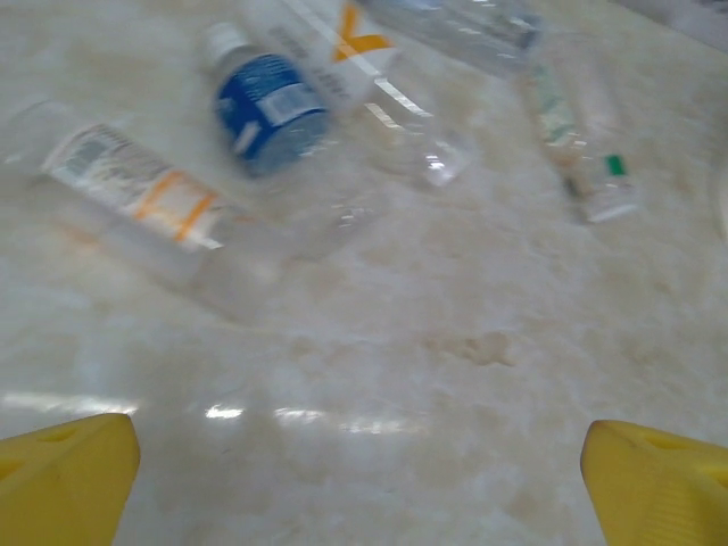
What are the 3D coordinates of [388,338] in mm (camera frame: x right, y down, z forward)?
(23, 44, 320)

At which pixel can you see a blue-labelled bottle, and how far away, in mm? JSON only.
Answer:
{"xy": [267, 114], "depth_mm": 263}

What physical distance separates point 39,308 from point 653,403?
474mm

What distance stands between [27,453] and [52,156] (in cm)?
19.9

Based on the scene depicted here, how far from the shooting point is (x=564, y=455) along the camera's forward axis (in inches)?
13.65

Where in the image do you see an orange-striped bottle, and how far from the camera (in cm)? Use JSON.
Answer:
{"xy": [149, 199], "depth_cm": 23.0}

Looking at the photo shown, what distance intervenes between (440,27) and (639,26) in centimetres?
30.6

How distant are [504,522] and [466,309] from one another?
0.154 metres

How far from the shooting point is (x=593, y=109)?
0.392 m

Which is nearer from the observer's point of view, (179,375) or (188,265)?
(188,265)

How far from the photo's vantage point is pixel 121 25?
308 mm

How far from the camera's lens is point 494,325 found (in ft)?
1.160

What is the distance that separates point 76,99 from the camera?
28.6 centimetres

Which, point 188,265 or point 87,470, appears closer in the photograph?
point 87,470

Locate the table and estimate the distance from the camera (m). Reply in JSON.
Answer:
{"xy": [455, 377], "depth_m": 0.331}

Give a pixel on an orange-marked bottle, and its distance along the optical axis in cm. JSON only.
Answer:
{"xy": [375, 80], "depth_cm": 29.6}

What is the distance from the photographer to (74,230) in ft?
0.878

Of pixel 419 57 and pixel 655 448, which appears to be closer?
pixel 655 448

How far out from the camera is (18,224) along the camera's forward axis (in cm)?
25.8

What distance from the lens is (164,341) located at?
0.270m

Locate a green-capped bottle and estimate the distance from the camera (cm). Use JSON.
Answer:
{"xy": [586, 159], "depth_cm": 38.8}

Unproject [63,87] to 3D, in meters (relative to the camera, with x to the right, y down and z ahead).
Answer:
(-0.189, -0.122, 0.285)
